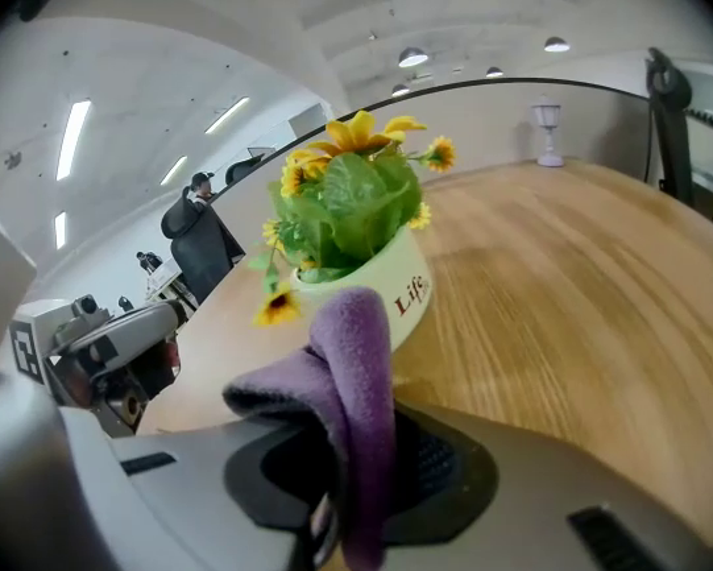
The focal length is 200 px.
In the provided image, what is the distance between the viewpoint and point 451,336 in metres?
0.148

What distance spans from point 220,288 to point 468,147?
0.816 m

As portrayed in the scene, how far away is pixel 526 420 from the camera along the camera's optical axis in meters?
0.080

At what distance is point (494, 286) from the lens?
166mm

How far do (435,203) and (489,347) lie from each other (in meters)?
0.337

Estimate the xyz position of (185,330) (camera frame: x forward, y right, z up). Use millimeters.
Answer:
(400, -427, -105)

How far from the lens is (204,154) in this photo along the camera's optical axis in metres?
3.823

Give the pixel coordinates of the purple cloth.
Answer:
[353, 363]

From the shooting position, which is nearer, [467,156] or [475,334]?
[475,334]

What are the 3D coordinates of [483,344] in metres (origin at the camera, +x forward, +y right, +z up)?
(0.131, 0.096, -0.044)

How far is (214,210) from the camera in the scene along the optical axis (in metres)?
0.635

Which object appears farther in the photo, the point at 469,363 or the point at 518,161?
the point at 518,161

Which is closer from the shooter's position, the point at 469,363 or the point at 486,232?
the point at 469,363

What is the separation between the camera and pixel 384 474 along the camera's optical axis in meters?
0.064

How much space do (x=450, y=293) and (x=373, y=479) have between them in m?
0.166

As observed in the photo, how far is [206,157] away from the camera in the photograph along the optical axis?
3876mm

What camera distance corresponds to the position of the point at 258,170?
1.791 feet

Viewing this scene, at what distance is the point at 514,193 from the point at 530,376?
361 millimetres
